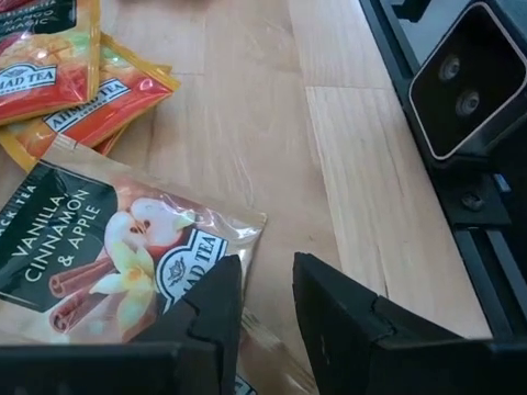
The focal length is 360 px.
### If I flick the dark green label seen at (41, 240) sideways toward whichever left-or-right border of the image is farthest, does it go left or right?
right

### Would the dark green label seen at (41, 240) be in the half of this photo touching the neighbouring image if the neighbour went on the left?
yes

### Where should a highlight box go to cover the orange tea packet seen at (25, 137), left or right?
left

